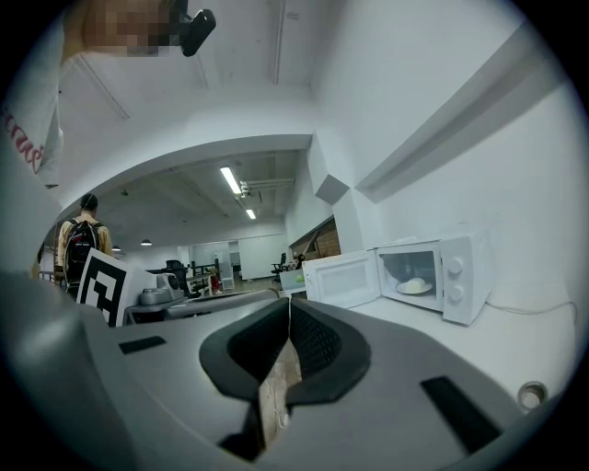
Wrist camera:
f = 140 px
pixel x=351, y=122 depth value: 87.3 cm
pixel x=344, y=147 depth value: 104.7 cm
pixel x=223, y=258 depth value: 493.8 cm
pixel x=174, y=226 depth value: 469.7 cm
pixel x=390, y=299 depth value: 53.4 cm
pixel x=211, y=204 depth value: 492.0 cm
